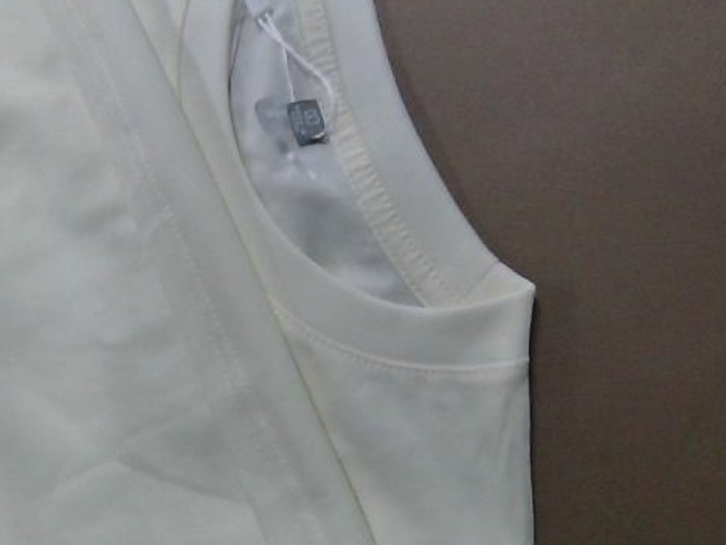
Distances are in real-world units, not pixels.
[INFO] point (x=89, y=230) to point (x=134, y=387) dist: 6 centimetres
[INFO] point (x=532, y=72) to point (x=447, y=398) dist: 11 centimetres
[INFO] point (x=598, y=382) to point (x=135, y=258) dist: 17 centimetres
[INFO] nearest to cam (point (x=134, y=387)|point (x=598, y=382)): Point (x=598, y=382)
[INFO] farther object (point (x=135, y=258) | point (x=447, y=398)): Point (x=135, y=258)
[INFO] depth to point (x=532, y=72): 23 centimetres
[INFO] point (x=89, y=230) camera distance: 28 centimetres
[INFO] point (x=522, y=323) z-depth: 23 centimetres
